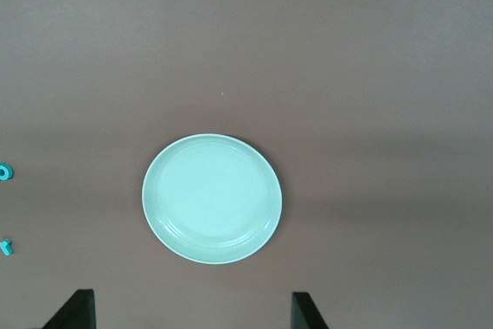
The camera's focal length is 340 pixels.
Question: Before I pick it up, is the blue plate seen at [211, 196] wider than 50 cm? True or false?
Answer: False.

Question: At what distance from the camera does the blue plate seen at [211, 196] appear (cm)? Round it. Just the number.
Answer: 49

